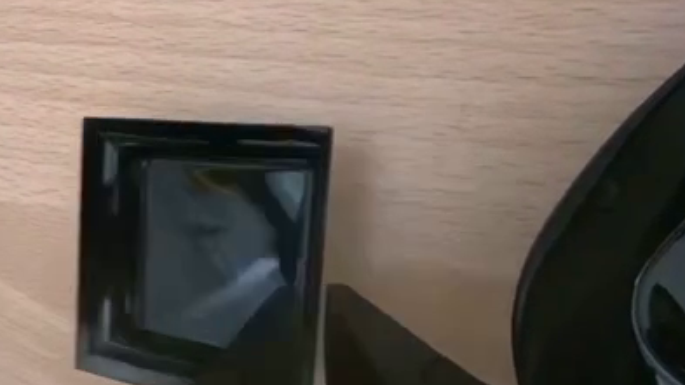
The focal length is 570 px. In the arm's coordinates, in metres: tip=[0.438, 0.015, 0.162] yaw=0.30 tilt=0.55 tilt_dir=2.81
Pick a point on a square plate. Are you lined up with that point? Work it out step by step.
Square plate: at (204, 265)
Going straight down, the gripper lands at: (347, 292)
Error right in the picture: about -0.029 m
Error up in the picture: about 0.006 m
Picture right, in the arm's axes = (cos(yaw), sin(yaw)) = (cos(0.30), sin(0.30)) = (0.955, 0.296)
Picture up, in the arm's axes = (-sin(yaw), cos(yaw)) = (-0.296, 0.955)
Move = error right * picture right + error up * picture up = -0.029 * (0.955, 0.296) + 0.006 * (-0.296, 0.955) = (-0.029, -0.003) m
Goal = tip + move = (0.438, 0.015) + (-0.029, -0.003) = (0.409, 0.012) m
Length of the move = sqrt((-0.029)^2 + (-0.003)^2) = 0.029 m
Lined up (within 0.02 m)? 0.029 >= 0.02, so no
